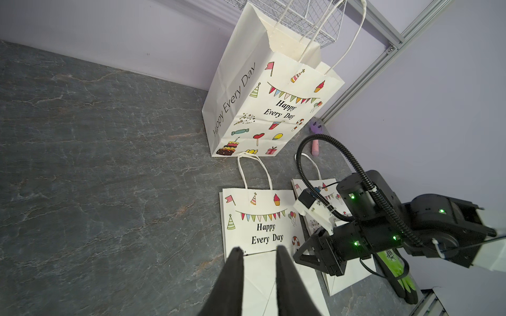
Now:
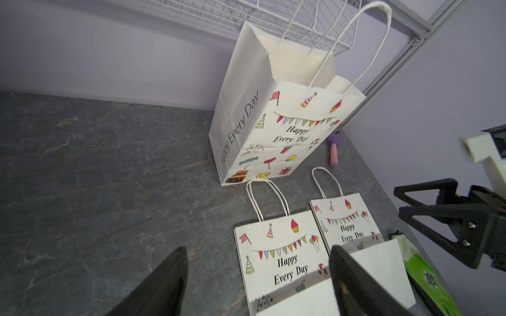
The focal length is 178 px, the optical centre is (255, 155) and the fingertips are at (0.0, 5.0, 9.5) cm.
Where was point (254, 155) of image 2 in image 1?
[246, 126]
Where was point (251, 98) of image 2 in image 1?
[248, 69]
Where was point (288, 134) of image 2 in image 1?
[277, 109]
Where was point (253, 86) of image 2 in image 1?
[251, 58]
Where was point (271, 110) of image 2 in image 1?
[265, 80]
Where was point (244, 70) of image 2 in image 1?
[244, 45]
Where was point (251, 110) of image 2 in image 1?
[248, 80]
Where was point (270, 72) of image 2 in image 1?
[268, 43]
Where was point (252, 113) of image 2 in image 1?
[248, 82]
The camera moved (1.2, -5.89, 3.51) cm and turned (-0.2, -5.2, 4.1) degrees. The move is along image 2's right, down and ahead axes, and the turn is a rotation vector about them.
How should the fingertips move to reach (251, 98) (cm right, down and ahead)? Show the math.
In image 1: (248, 69)
Lens distortion: small, but non-square pixels can throw off triangulation
Estimated depth ≈ 27.0 cm
Right of the camera ≈ -0.6 cm
Down from the camera ≈ -8.2 cm
From the fingertips = (right, down, depth) - fingertips = (-0.6, -8.2, 27.0) - (0.0, 5.0, 9.5) = (-0.6, -13.2, 17.5) cm
If I closed now, would that point be between the fingertips? no
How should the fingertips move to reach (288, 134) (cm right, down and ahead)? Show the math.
In image 1: (277, 109)
Lens distortion: small
With the camera's turn undone = (277, 109) rotated by (0.2, 5.2, -4.1) degrees = (290, 106)
Parallax in y = 106 - 134 = -28 px
Pixels from centre = 106 - 155 = -49 px
Depth = (focal length * move down - pixels from centre * move ahead) / parallax = (178 * (-5.89) - (-49) * 3.51) / (-28) = (-1048.42 - (-171.99)) / (-28) = -876.43 / (-28) = 31.3 cm
Right of the camera ≈ 5.8 cm
Down from the camera ≈ -3.5 cm
From the fingertips = (right, down, depth) - fingertips = (5.8, -3.5, 31.3) - (0.0, 5.0, 9.5) = (5.8, -8.5, 21.8) cm
If I closed now, would that point be between the fingertips? no
